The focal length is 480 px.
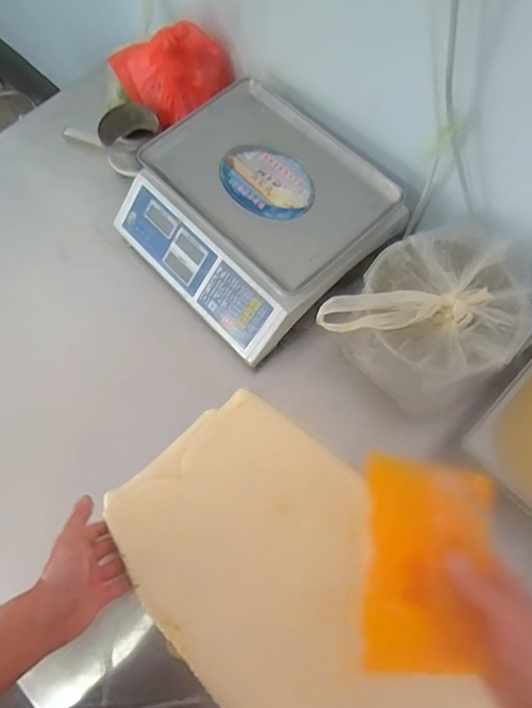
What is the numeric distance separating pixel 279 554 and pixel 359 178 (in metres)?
0.551

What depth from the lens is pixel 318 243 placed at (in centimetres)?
65.5

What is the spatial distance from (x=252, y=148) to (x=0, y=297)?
18.99 inches

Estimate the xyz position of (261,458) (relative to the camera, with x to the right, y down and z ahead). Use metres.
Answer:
(-0.006, 0.149, 0.689)

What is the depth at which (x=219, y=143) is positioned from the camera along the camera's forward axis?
0.720 meters

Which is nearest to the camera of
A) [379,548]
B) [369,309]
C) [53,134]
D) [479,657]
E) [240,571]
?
[479,657]

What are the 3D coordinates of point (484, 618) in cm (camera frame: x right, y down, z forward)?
(18.4, 22.4, 40.7)

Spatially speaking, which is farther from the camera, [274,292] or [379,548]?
[274,292]

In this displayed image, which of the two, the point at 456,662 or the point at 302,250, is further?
the point at 302,250

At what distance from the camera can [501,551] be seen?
62.8 centimetres

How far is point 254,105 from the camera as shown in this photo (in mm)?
748

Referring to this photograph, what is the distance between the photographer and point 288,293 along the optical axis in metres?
0.641

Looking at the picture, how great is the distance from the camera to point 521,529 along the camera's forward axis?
0.614 m

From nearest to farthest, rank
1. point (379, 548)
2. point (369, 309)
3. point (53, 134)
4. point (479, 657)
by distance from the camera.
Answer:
point (479, 657), point (379, 548), point (369, 309), point (53, 134)

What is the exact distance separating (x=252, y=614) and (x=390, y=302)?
1.510 ft

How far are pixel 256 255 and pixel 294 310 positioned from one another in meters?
0.092

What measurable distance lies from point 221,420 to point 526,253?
0.458 meters

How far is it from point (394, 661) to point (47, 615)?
1.074 ft

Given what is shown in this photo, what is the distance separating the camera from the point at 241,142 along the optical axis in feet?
2.405

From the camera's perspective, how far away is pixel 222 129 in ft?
2.390

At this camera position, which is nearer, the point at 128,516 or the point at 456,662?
the point at 456,662

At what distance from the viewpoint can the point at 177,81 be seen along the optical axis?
0.768 metres

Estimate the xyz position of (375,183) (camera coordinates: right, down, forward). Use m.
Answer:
(0.158, -0.248, 0.699)
